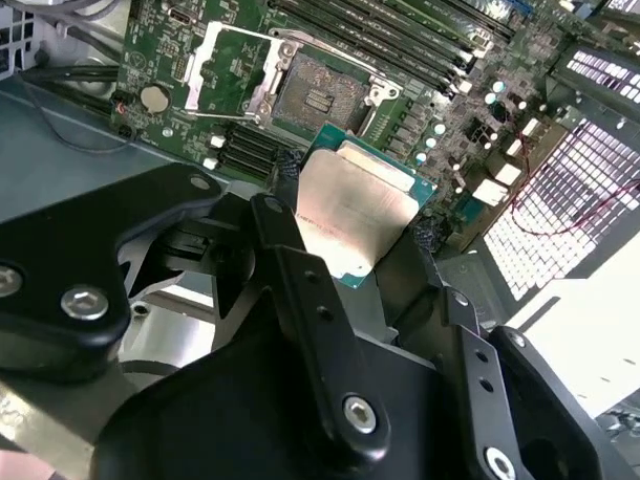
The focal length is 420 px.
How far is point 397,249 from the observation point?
0.497 ft

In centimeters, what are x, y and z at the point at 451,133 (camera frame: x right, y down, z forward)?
(10.3, -8.4, 32.7)

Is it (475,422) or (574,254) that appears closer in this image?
(475,422)

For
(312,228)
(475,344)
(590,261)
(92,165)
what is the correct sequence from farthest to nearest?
1. (92,165)
2. (590,261)
3. (312,228)
4. (475,344)

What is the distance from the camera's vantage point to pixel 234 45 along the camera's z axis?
292mm

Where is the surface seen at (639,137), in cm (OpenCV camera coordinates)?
(17.9, -5.8, 23.3)

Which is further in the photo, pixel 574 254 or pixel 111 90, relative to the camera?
pixel 111 90

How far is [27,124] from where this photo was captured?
29.1cm

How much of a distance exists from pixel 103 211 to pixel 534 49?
0.313 metres

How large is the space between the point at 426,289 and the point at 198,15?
0.255 m

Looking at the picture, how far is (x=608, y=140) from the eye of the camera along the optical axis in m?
0.255

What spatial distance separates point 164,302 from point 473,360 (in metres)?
0.184

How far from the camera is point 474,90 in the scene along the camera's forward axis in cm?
30.7

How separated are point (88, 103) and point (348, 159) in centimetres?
28.4

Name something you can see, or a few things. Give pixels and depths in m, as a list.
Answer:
- cpu cover (228, 71): 0.302 m

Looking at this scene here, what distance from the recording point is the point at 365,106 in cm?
31.4

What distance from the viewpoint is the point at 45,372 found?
0.058 meters

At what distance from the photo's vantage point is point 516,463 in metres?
0.069
